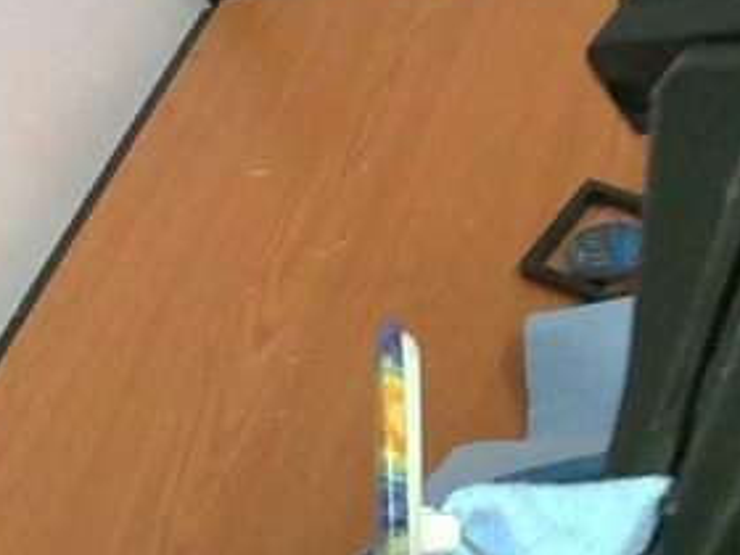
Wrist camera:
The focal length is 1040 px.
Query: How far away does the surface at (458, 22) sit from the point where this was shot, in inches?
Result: 29.5 inches.
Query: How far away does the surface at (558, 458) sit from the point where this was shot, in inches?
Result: 16.6 inches.
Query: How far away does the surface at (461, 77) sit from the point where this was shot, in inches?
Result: 27.7 inches.
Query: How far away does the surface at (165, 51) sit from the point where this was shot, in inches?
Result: 34.5 inches.
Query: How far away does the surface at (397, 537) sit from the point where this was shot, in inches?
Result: 3.3 inches.
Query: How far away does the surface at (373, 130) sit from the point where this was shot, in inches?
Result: 27.5 inches.
